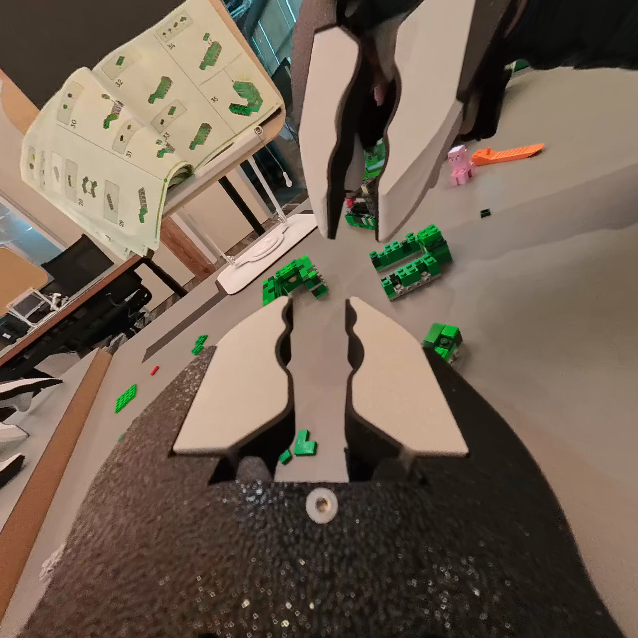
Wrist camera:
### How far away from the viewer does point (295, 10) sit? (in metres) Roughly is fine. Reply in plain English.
4.69 meters or so.

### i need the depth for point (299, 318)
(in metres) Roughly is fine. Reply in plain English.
Maybe 0.30 meters.

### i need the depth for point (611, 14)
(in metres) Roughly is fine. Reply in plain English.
I'd say 0.13 meters.

